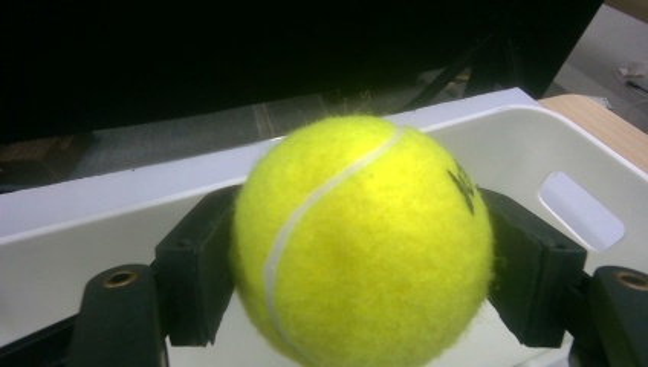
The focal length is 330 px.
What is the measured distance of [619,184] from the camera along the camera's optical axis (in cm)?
14.0

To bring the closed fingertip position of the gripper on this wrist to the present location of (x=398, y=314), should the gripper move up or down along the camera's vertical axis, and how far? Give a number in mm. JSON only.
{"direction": "down", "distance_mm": 19}

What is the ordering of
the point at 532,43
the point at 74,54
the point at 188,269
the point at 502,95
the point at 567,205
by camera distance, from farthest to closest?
1. the point at 532,43
2. the point at 74,54
3. the point at 502,95
4. the point at 567,205
5. the point at 188,269

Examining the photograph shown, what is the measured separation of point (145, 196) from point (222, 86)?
0.979m

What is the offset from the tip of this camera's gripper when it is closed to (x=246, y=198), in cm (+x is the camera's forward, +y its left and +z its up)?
(-3.3, 2.7, 0.5)

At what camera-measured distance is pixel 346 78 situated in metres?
1.239

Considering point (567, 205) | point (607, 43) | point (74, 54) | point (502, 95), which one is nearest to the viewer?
point (567, 205)

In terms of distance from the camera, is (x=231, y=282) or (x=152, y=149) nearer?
(x=231, y=282)

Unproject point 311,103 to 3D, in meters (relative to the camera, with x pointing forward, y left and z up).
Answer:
(1.459, 0.051, 0.356)

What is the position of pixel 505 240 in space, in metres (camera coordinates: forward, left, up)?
(0.081, -0.045, -0.014)

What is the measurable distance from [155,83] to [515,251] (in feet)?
3.937

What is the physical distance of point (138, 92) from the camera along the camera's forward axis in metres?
1.081

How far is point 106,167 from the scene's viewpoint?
1.231 meters

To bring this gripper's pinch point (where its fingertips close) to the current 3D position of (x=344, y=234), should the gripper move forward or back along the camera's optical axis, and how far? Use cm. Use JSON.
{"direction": "back", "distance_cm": 4.4}

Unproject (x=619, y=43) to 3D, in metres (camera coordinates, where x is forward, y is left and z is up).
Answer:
(1.856, -1.672, 0.792)

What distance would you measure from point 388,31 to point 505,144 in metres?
1.067

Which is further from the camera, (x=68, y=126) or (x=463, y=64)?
(x=463, y=64)

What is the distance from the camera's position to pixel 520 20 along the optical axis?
1093 millimetres

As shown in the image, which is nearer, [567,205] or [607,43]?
[567,205]

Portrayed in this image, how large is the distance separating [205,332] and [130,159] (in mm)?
1390

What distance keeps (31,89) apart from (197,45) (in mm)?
520

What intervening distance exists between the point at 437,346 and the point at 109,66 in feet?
3.939

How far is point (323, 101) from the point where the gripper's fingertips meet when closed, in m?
1.395

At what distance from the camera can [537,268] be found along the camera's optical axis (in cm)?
7.0

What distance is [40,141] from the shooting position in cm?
114.2

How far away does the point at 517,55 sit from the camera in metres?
1.168

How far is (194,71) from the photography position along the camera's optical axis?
1063mm
